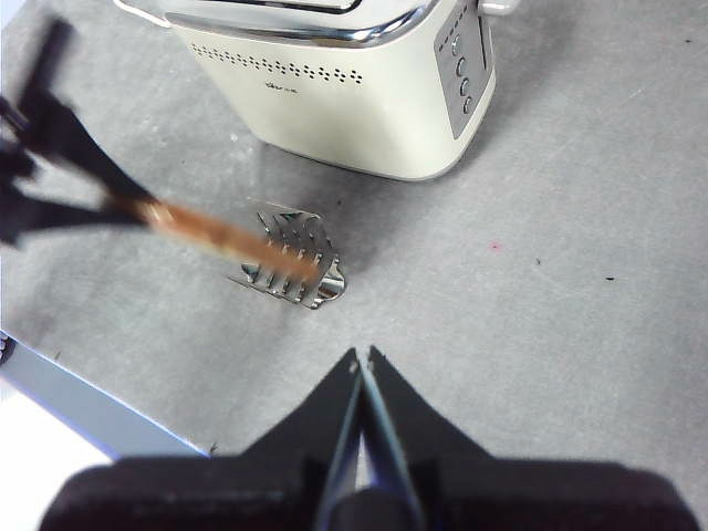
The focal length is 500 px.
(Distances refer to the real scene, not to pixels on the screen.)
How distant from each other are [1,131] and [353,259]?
27.5 centimetres

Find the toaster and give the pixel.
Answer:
(342, 90)

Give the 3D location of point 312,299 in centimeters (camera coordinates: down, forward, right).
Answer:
(3.3, 45.7, -4.6)

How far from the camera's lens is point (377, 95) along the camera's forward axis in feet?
1.192

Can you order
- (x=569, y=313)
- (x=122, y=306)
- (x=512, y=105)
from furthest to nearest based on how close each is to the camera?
(x=122, y=306) → (x=512, y=105) → (x=569, y=313)

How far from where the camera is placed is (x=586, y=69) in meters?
0.474

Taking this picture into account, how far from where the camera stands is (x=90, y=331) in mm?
520

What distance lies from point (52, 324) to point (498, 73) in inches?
21.17

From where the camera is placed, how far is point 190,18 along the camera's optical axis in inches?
15.23

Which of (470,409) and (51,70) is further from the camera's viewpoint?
(470,409)

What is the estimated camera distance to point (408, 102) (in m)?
0.368

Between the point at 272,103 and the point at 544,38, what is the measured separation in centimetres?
28.4

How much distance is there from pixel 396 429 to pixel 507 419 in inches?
12.10

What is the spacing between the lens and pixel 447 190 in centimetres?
46.4

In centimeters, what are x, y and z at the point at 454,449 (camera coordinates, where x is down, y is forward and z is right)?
(3.0, 8.1, 1.5)

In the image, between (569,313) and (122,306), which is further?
(122,306)

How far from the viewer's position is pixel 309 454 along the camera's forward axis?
79 millimetres

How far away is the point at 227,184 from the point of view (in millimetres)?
552
